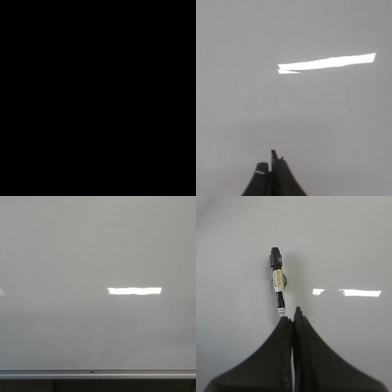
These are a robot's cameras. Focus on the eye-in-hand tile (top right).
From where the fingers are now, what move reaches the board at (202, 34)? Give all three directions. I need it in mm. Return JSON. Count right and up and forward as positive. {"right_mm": -89, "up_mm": 32, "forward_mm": 272}
